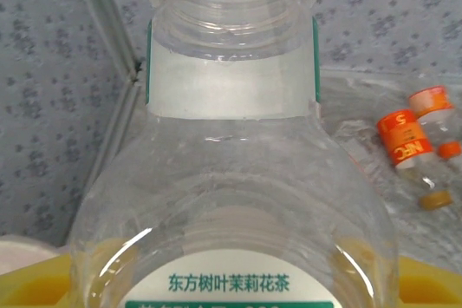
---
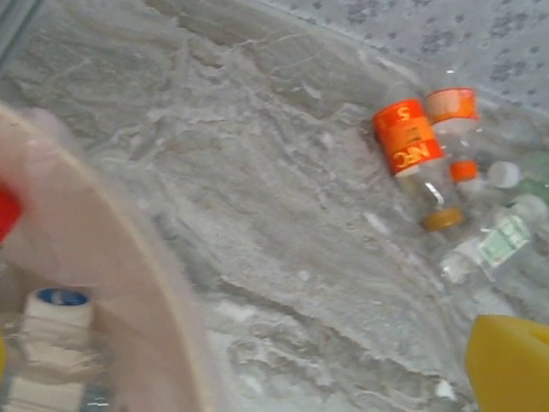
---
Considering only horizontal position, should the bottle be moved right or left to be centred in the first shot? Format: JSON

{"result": "left"}

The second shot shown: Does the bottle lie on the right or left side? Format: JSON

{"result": "right"}

